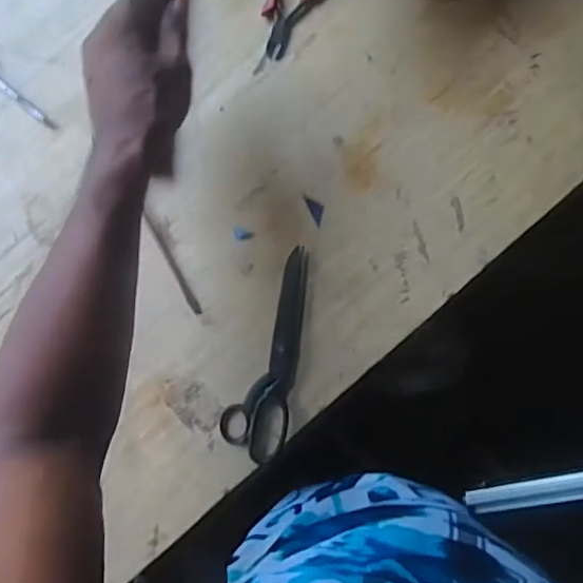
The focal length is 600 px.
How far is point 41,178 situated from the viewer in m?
0.56

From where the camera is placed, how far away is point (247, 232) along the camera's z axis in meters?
0.55

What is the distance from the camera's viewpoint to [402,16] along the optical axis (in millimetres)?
555

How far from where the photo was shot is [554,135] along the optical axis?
1.802 ft

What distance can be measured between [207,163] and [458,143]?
0.23 metres

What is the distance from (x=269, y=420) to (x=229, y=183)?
21.9cm

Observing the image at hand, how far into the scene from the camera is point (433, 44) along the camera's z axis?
0.56 m

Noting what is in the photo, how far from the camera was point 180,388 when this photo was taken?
1.813 ft

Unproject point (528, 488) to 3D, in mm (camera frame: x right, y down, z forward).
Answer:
(171, 143, 459)

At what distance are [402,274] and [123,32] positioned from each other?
30.8 cm

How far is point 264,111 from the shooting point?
554 millimetres

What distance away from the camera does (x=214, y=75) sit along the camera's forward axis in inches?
21.94

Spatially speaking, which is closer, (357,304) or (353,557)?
(353,557)

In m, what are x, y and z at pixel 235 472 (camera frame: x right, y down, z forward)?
(-0.052, 0.164, 0.552)

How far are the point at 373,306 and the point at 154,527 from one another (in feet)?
0.93

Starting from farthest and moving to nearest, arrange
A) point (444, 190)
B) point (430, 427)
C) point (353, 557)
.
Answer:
point (430, 427)
point (444, 190)
point (353, 557)

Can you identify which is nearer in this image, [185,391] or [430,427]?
[185,391]

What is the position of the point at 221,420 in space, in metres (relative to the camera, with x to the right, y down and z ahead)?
(-0.064, 0.116, 0.549)

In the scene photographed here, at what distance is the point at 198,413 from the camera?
0.55m

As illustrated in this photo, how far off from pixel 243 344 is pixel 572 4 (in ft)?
1.41

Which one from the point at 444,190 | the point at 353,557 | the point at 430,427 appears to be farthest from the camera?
the point at 430,427

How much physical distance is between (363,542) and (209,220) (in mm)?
305

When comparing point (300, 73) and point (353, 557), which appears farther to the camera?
point (300, 73)
